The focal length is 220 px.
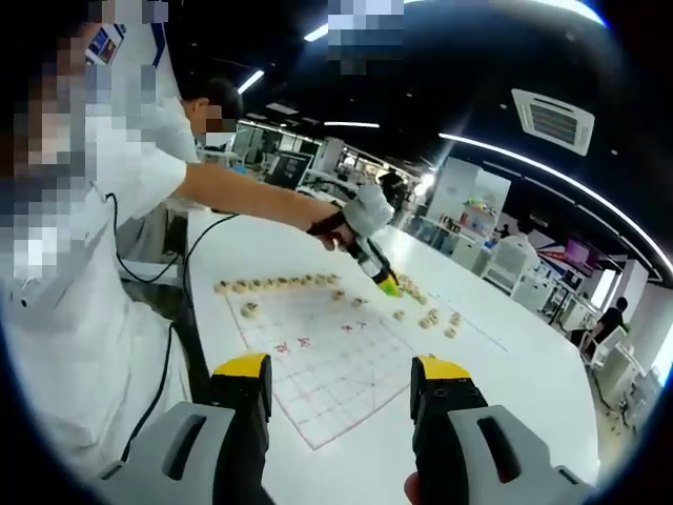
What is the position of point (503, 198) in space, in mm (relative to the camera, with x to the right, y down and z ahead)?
(3055, -1102, 3245)

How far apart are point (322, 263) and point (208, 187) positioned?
0.338 m

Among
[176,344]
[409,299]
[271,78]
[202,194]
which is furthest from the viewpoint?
[271,78]

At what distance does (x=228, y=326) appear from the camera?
0.911 ft

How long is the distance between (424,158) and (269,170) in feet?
15.531

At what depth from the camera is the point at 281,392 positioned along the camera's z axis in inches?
8.45

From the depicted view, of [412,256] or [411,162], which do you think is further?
[411,162]

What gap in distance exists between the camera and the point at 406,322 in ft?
1.422

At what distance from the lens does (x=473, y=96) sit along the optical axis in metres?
1.983

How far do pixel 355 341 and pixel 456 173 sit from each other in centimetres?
513.1

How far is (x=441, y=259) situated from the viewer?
1061 mm

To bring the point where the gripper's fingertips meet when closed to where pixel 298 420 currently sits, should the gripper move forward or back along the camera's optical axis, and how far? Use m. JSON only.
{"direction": "forward", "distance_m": 0.060}

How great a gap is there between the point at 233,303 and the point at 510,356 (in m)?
0.629

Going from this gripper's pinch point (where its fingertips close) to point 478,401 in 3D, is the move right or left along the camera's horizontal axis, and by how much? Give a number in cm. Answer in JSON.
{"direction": "right", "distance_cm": 4.1}

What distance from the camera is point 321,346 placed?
308 millimetres

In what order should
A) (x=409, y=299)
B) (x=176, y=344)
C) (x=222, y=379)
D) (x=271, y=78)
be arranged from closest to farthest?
(x=222, y=379)
(x=176, y=344)
(x=409, y=299)
(x=271, y=78)

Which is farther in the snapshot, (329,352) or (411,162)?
(411,162)

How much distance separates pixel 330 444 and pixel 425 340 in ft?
0.936

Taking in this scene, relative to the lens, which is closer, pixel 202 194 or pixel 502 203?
pixel 202 194

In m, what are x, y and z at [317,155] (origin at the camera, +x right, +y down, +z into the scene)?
(-0.556, -2.496, 5.041)

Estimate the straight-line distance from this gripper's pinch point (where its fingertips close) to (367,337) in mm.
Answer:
246

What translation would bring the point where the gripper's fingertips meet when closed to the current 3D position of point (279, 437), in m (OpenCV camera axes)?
(-0.072, 0.124, 0.034)

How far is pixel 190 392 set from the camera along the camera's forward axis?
20.9 centimetres

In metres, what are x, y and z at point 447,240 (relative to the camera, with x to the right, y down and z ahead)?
(1.906, -0.298, 3.625)

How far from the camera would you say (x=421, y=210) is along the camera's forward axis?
4879 mm

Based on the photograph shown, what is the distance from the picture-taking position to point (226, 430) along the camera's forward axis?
0.043 meters

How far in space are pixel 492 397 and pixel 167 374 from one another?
20.37 inches
